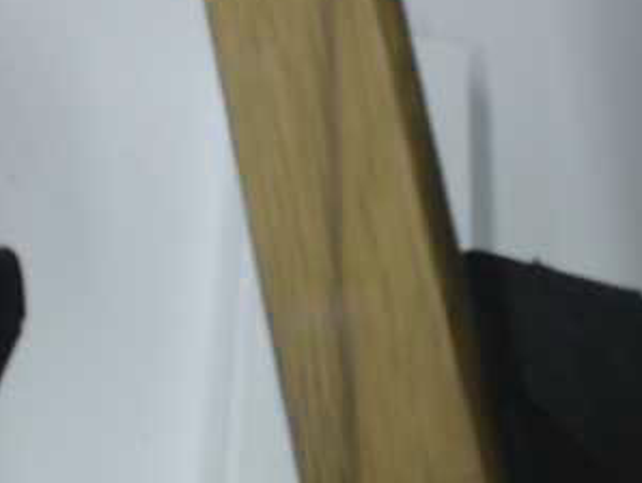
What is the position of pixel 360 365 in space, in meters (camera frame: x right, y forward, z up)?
(0.003, 0.112, -0.010)

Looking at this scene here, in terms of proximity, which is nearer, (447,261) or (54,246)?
(447,261)

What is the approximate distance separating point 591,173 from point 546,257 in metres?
0.031

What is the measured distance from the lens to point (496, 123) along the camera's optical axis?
0.379 m

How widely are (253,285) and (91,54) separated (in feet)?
0.254

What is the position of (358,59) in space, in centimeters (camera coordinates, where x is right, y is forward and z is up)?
(0.3, 11.2, 1.5)

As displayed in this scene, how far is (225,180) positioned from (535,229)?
0.273 ft

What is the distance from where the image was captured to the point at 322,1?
11.4cm

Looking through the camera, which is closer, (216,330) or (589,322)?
(589,322)

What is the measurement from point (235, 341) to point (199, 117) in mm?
66

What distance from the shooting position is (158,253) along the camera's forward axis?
1.101 feet

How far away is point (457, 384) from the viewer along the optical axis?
113mm

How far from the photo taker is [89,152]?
1.123ft

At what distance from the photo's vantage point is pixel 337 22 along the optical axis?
0.113 m

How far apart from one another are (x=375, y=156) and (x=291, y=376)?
0.79 inches

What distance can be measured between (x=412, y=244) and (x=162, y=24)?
265mm

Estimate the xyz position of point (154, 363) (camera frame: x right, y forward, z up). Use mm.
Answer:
(-39, 324, -28)

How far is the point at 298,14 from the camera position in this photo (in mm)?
115

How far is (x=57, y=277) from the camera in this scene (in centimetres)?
32.6

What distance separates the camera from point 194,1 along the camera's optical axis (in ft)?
1.211

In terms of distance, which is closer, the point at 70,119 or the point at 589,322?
the point at 589,322
